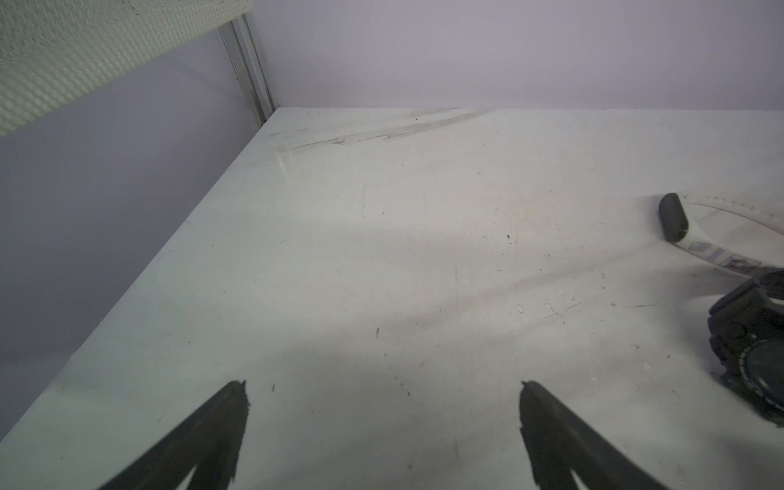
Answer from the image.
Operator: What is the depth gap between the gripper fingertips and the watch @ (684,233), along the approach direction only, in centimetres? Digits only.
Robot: 12.0
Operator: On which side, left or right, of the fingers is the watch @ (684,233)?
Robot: right
